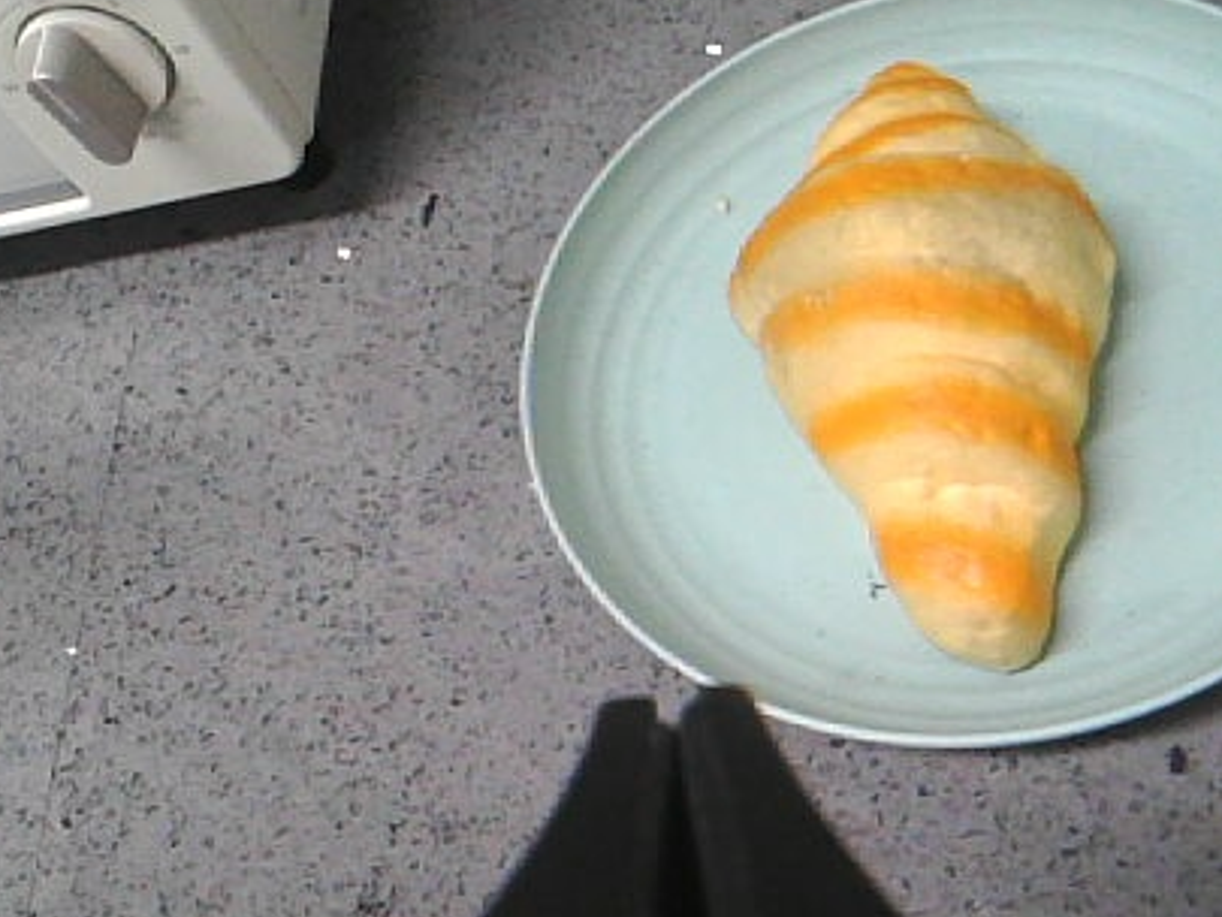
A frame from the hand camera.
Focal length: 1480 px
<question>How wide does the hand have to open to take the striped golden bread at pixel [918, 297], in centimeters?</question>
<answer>~7.4 cm</answer>
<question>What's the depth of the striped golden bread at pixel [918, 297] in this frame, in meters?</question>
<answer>~0.304 m</answer>
